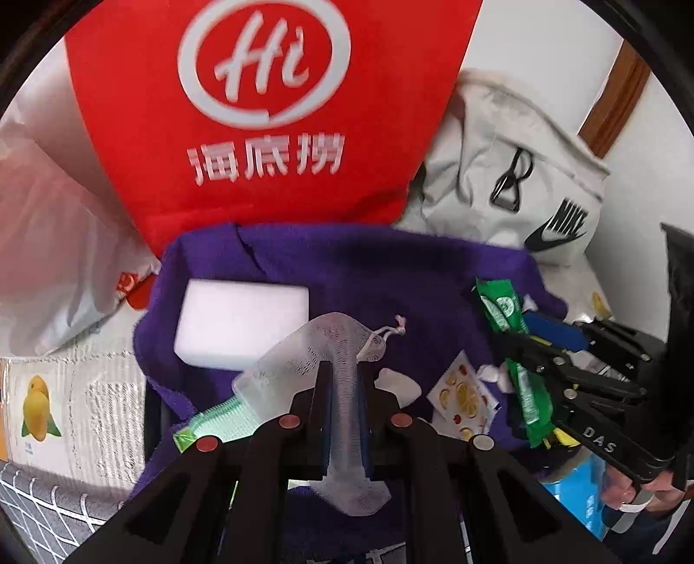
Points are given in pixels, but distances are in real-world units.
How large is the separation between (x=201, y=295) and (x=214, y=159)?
0.274ft

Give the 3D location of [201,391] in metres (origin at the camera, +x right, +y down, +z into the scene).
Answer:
(-0.091, 0.058, 0.148)

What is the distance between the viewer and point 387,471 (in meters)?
0.07

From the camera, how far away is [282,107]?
0.11 meters

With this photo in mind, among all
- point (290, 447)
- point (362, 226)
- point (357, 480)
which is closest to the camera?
point (290, 447)

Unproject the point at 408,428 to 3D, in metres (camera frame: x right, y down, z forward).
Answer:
(0.020, 0.039, 0.073)

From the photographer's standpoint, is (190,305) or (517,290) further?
(517,290)

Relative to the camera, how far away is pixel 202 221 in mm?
170

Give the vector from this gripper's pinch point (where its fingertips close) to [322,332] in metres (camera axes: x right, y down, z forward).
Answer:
(-0.011, -0.018, 0.015)

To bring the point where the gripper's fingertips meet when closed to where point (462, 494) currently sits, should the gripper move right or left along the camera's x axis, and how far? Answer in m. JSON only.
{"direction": "right", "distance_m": 0.036}

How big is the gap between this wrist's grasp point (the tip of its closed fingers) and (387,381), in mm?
27

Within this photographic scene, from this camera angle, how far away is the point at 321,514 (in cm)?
12.2

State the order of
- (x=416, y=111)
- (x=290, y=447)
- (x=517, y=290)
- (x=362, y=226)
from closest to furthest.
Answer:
(x=290, y=447) → (x=416, y=111) → (x=362, y=226) → (x=517, y=290)

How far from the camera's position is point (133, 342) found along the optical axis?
12.0 centimetres

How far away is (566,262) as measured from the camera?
280 millimetres

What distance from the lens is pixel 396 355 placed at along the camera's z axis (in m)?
0.19

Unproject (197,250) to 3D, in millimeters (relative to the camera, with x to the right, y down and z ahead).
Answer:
(-103, -36, 167)

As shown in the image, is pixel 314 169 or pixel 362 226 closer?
pixel 314 169

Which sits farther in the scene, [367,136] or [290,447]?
[367,136]

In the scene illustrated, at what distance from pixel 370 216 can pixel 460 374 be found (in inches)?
5.60

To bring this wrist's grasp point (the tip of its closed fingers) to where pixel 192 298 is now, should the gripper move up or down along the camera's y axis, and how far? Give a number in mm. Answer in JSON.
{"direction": "up", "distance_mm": 37}

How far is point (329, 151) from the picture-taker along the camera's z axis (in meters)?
0.15

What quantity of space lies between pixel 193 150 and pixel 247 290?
0.09m

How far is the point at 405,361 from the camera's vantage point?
0.19 metres

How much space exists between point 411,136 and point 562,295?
0.29 metres

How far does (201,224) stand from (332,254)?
4.07 inches

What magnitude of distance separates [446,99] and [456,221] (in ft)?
0.41
